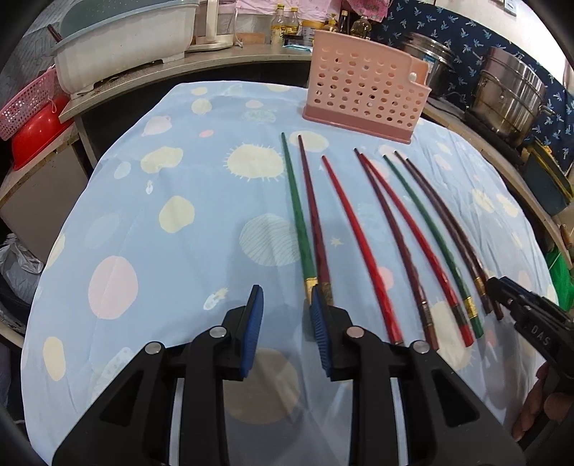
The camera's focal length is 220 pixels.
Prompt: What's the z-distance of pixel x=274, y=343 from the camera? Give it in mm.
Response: 118 millimeters

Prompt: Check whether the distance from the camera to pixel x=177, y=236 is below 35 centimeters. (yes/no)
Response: yes

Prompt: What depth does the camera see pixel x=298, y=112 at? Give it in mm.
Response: 322 millimeters

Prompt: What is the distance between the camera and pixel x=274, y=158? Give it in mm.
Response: 228 millimeters

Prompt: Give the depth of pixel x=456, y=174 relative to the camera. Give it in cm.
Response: 27.5 centimeters

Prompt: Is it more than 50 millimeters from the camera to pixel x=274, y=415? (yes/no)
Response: yes

